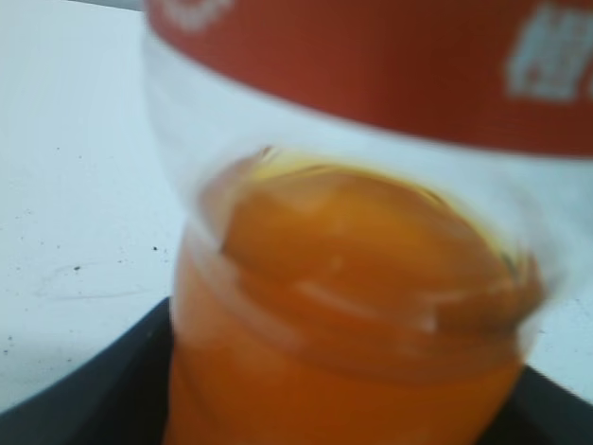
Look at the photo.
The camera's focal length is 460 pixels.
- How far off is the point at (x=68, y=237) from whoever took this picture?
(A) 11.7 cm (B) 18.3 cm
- (B) 18.3 cm
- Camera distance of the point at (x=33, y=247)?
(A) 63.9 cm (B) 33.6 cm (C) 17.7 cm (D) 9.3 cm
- (C) 17.7 cm
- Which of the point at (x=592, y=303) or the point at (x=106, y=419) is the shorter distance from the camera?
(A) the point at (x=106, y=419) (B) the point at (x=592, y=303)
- (A) the point at (x=106, y=419)
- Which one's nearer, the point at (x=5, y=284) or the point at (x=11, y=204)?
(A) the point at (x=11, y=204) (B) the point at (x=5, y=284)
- (B) the point at (x=5, y=284)
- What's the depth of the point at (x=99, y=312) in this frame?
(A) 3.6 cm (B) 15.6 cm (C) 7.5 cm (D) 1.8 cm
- (B) 15.6 cm
